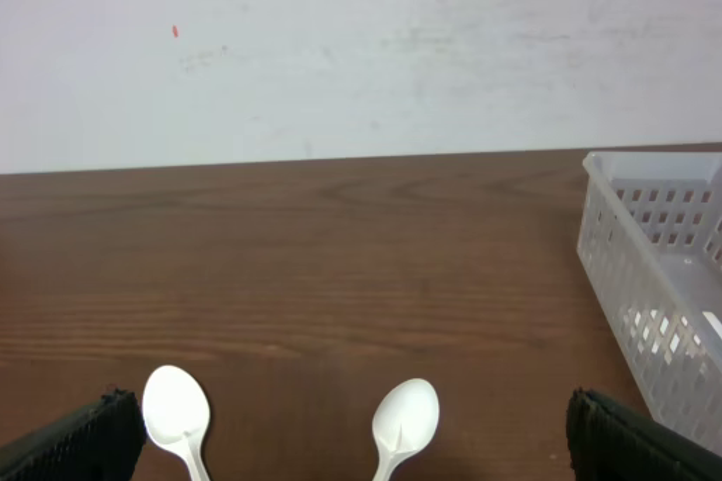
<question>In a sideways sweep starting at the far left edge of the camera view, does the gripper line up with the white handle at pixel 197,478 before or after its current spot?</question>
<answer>Before.</answer>
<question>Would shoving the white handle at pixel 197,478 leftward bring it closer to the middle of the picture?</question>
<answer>No.</answer>
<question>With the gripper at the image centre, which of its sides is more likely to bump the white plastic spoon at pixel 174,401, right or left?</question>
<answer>Left.</answer>
